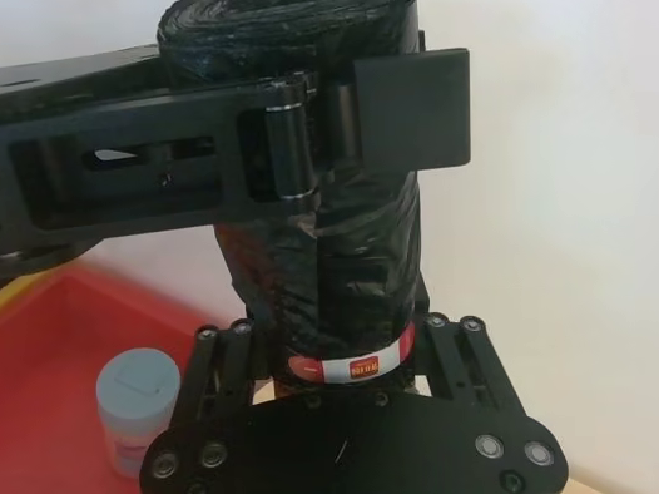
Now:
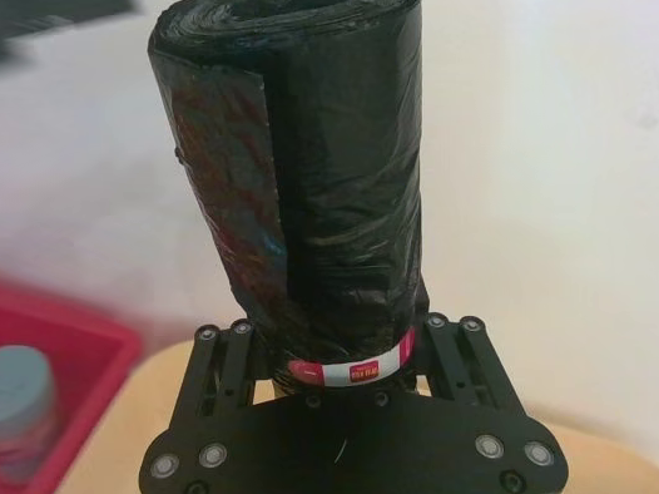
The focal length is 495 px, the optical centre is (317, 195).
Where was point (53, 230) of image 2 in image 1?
[191, 245]
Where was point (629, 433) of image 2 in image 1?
out of view
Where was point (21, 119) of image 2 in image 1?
hidden
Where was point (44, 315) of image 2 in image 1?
[171, 323]
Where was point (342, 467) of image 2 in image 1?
on the gripper
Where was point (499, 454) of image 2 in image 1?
on the gripper
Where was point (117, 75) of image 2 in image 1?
hidden
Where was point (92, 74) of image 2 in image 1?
hidden
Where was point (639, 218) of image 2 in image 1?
out of view
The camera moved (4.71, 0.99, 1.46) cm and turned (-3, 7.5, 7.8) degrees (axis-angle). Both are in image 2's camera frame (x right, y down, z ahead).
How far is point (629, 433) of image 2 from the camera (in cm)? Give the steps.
Match in image 1: out of view, so can't triangulate
Depth by eye ≈ 32.2 cm
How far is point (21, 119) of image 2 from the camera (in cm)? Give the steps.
Match in image 1: hidden, so can't triangulate
Depth by eye ≈ 29.5 cm
